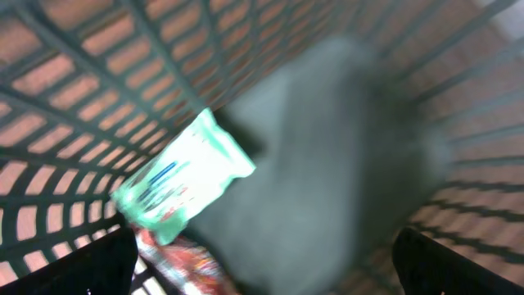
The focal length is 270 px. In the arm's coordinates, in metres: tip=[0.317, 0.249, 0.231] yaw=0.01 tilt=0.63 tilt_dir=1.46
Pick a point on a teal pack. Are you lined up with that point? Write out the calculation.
Teal pack: at (184, 179)
Going straight down, the gripper lands at: (246, 208)
Gap right in the picture ≈ -0.062 m
Gap up in the picture ≈ 0.031 m
Picture right, in the arm's axes = (cos(yaw), sin(yaw)) = (cos(0.01), sin(0.01)) = (1.000, 0.010)
Picture up, in the arm's axes = (-sin(yaw), cos(yaw)) = (-0.010, 1.000)
Move = gap right * picture right + gap up * picture up = -0.062 * (1.000, 0.010) + 0.031 * (-0.010, 1.000) = (-0.062, 0.030) m
Target = tip + move = (0.317, 0.249) + (-0.062, 0.030) = (0.255, 0.279) m
Length of the move = sqrt((-0.062)^2 + 0.030^2) = 0.069 m
Lined up (within 0.02 m)? 0.069 >= 0.02, so no
